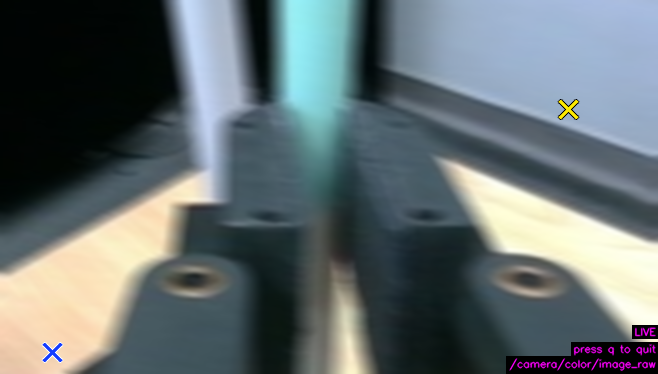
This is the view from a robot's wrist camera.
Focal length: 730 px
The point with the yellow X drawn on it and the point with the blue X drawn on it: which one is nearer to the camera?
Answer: point with the blue X drawn on it
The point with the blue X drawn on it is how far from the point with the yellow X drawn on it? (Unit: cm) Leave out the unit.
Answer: 161
